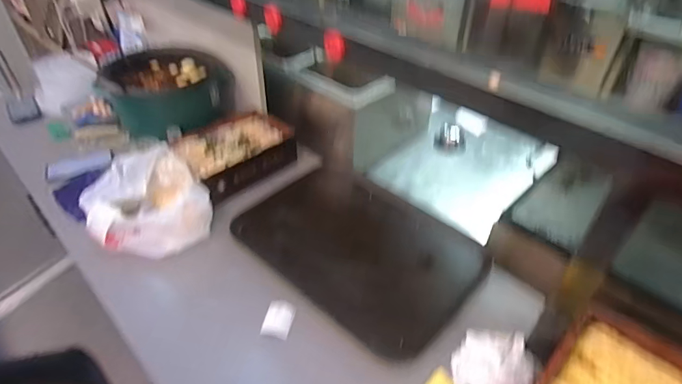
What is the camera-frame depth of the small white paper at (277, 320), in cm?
76.3
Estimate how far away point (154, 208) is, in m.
0.842
